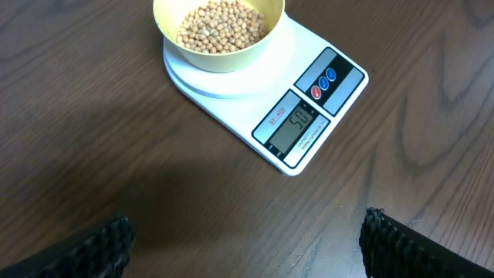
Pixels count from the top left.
> my fingertips and the display: how far apart? (Unit: cm) No need to be exact. Just the number.
18
> If the gripper were to line up with the scale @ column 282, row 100, would it shift left or right?
right
> How far are the fingers' ends from the bowl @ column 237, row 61? (Unit: cm) No need to be exact. Just the number.
17
> depth of the scale
(Unit: cm) No need to be exact. Just the number.
26
